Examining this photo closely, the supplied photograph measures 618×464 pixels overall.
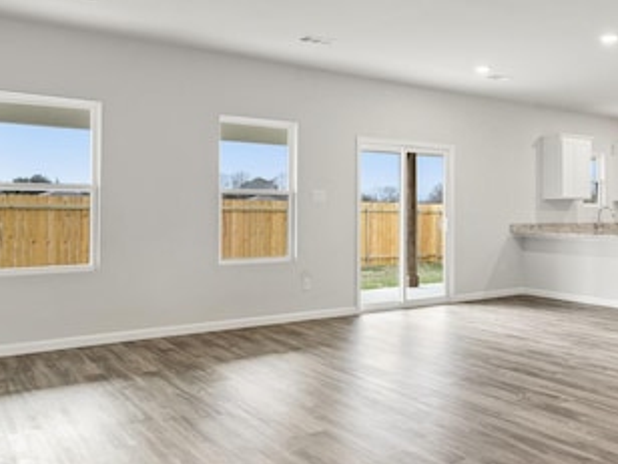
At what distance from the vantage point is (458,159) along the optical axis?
814 centimetres

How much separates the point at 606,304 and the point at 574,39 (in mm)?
3600

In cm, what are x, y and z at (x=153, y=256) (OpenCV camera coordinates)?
(-137, 22, 610)

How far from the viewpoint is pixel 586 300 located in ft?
26.0

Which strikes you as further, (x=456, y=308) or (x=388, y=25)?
(x=456, y=308)

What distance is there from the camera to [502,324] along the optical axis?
6532 millimetres

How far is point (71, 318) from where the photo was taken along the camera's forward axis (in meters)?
5.75

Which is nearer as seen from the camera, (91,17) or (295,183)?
(91,17)

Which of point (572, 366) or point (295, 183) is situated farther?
point (295, 183)

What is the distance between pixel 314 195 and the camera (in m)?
6.99

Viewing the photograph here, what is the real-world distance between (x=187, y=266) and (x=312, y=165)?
1692 mm

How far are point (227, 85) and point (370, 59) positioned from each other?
141 cm

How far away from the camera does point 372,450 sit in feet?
10.3

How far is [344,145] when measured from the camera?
7203 millimetres

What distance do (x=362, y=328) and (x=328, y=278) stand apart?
85 cm

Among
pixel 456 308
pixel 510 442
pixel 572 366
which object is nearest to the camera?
pixel 510 442

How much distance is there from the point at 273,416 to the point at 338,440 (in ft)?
1.82

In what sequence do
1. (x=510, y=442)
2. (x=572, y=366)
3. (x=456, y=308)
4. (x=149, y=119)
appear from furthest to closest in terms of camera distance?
(x=456, y=308) > (x=149, y=119) > (x=572, y=366) > (x=510, y=442)

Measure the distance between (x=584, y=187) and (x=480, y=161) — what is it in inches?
74.2

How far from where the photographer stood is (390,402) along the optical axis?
393 cm

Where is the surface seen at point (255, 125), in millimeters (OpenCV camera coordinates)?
(-502, -1061, 6726)

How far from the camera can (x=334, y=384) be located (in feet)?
14.4

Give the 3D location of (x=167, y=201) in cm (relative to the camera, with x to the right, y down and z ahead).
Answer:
(-125, -27, 616)
